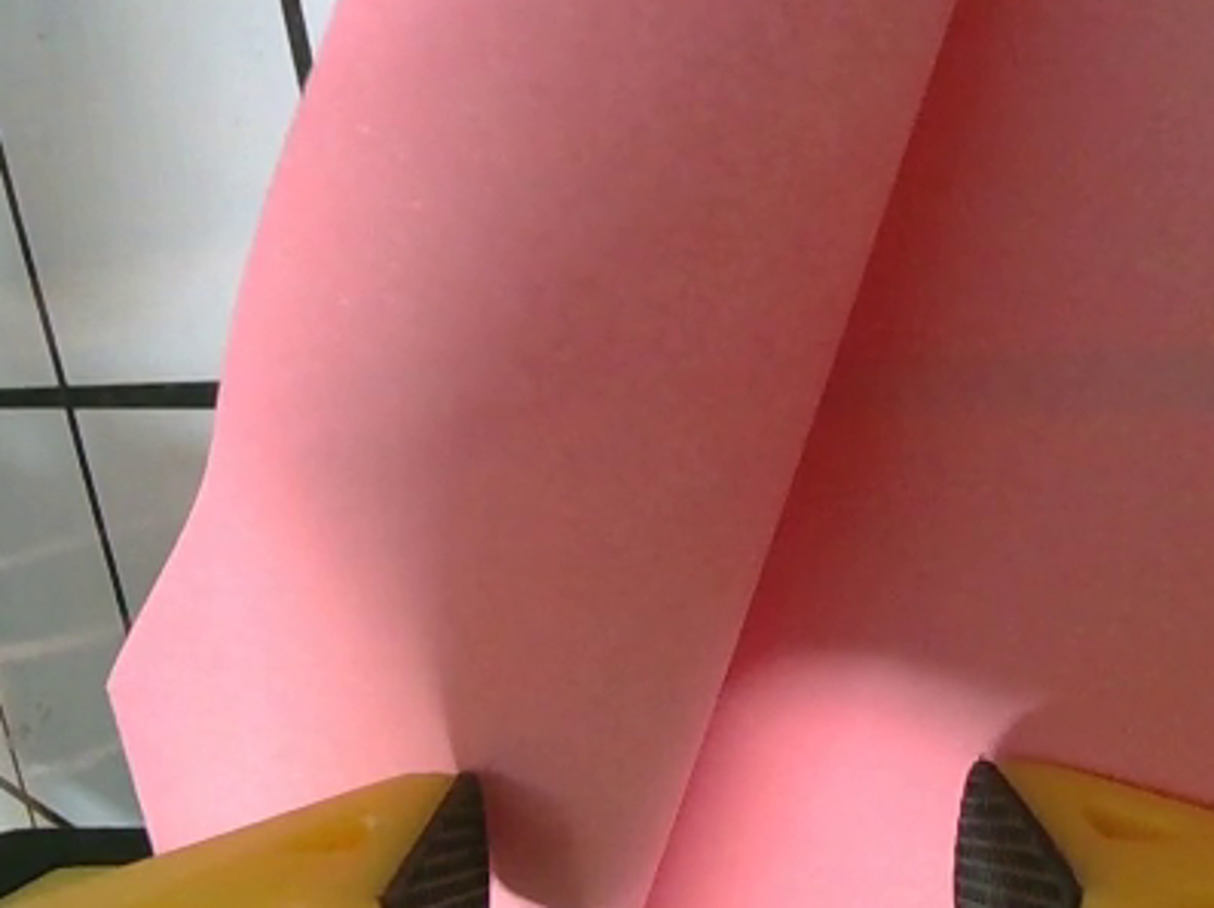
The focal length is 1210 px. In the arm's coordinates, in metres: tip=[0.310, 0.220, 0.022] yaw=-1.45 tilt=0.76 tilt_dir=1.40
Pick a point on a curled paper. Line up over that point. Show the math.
Curled paper: at (1194, 310)
Where the gripper would land: (826, 761)
Offset right in the picture: about 0.027 m
Offset up in the picture: about 0.042 m
Picture right, in the arm's axes = (cos(yaw), sin(yaw)) = (cos(-1.45), sin(-1.45)) = (0.121, -0.993)
Picture up, in the arm's axes = (-sin(yaw), cos(yaw)) = (0.993, 0.121)
Move = offset right * picture right + offset up * picture up = 0.027 * (0.121, -0.993) + 0.042 * (0.993, 0.121) = (0.045, -0.022) m
New position = tip + move = (0.310, 0.220) + (0.045, -0.022) = (0.355, 0.198) m
Length of the move = sqrt(0.045^2 + (-0.022)^2) = 0.050 m
Already lined up (within 0.02 m)? 0.050 >= 0.02, so no
